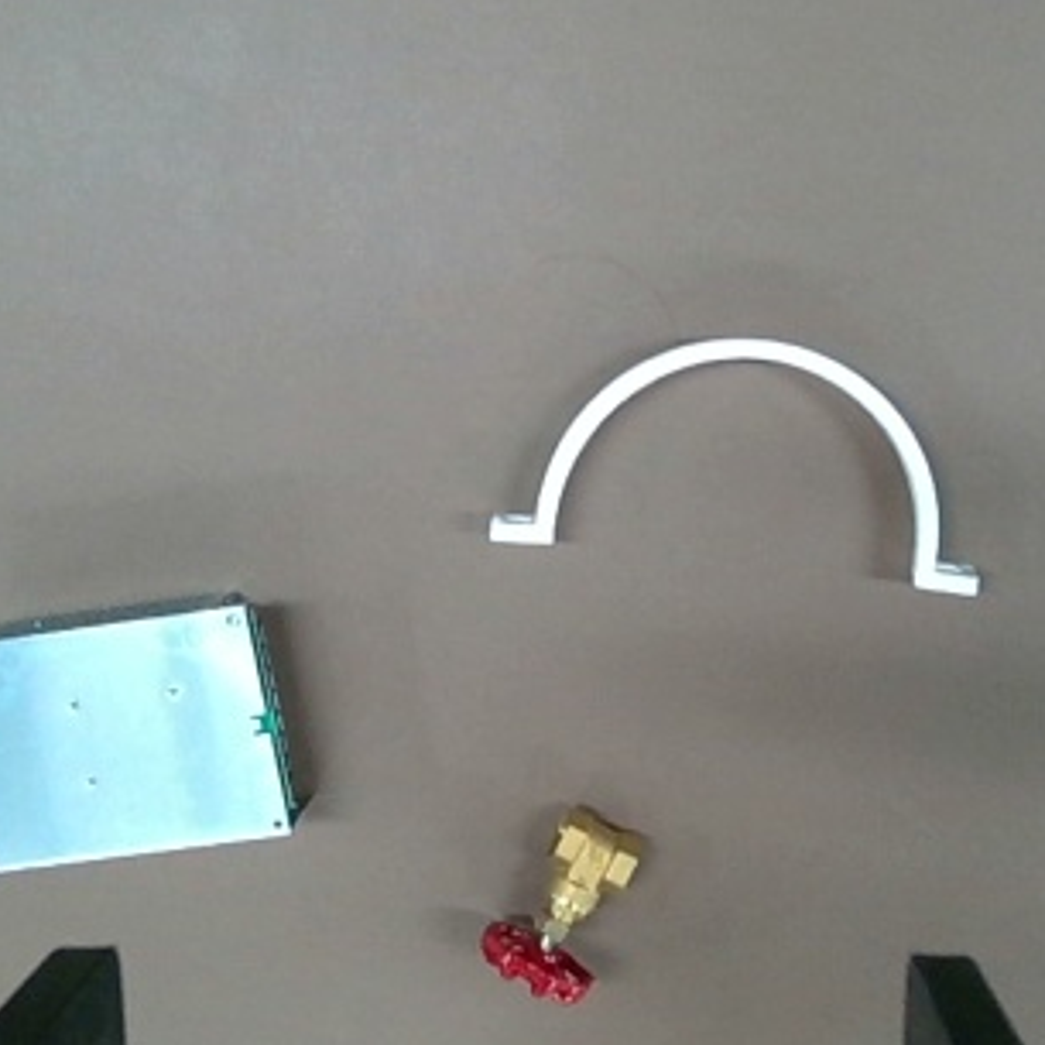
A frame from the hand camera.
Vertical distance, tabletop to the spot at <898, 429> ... 2.5 cm.
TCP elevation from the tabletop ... 39.8 cm.
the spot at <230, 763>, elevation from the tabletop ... 3.6 cm.
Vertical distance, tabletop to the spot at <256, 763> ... 3.6 cm.
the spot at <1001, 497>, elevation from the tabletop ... 0.0 cm.
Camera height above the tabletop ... 54.8 cm.
